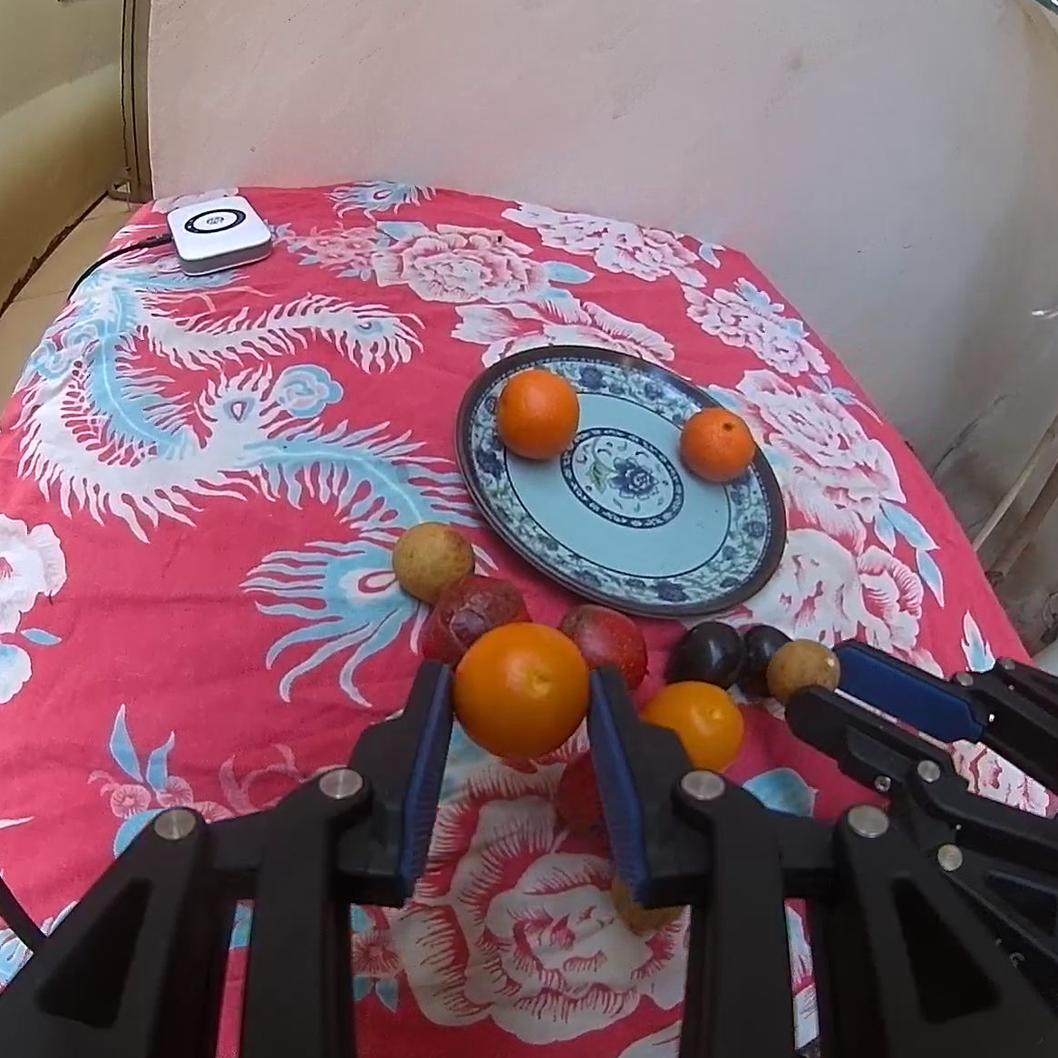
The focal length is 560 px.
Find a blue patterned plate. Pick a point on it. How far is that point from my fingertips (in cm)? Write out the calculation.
Where the fingertips would meet: at (510, 680), depth ~ 13.1 cm
Blue patterned plate: at (616, 519), depth ~ 21.9 cm
Ahead = object depth - fingertip depth = 21.9 - 13.1 = 8.8 cm
Right of the fingertips ~ 4.2 cm
Down from the fingertips ~ -4.1 cm
Distance = sqrt(ahead**2 + right**2 + down**2) = sqrt(8.8**2 + 4.2**2 + (-4.1)**2) = 10.6 cm
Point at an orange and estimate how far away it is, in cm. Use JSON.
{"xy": [519, 687], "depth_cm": 11.2}
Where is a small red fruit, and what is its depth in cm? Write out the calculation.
Pixel: (606, 635)
Opposite edges: (565, 616), (646, 664)
Size in the image = sqrt((646 - 565)**2 + (664 - 616)**2) = 94 px
Physical size ~ 2.9 cm
Distance = focal length * physical size / size in the image = 560 * 2.9 / 94 = 17.3 cm
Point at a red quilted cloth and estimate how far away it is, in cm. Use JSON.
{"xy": [167, 610], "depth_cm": 15.7}
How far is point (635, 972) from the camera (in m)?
0.12
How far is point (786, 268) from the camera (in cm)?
51.0
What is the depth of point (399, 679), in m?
0.17
